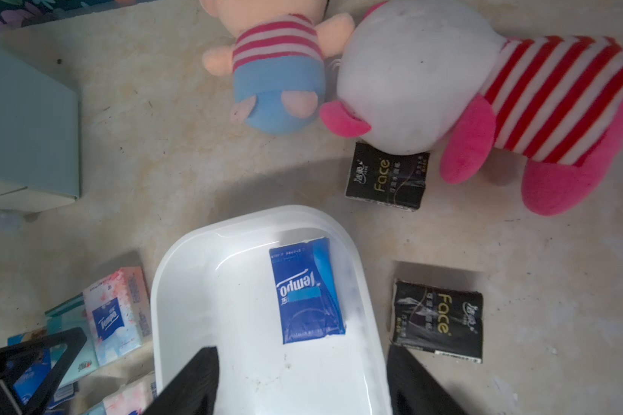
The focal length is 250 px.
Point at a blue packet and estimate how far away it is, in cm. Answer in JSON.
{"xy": [310, 309], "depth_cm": 20.0}
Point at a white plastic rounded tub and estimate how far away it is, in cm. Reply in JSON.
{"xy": [302, 394], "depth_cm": 22.4}
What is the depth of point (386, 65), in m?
0.168
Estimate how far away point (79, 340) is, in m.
0.210
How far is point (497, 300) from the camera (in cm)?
20.5
